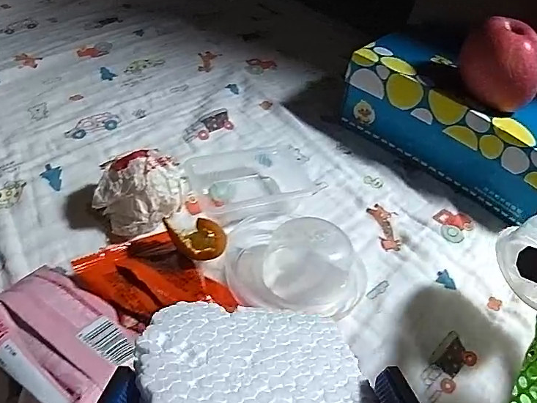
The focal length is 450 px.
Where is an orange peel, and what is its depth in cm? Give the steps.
Position in the image: (201, 239)
Edges: (171, 242), (227, 237)
Size in pixels = sqrt((227 - 171)**2 + (242 - 237)**2) = 56 px
Real size ~ 3.4 cm
Distance from the camera = focal length * real size / size in pixels = 450 * 3.4 / 56 = 27.3 cm
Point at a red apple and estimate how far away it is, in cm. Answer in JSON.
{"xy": [502, 63], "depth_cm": 30.4}
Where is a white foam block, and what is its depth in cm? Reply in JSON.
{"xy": [249, 363], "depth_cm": 11.5}
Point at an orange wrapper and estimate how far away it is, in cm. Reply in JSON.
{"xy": [154, 283], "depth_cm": 25.2}
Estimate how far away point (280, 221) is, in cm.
33.8
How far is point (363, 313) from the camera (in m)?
0.293
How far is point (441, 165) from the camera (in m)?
0.390
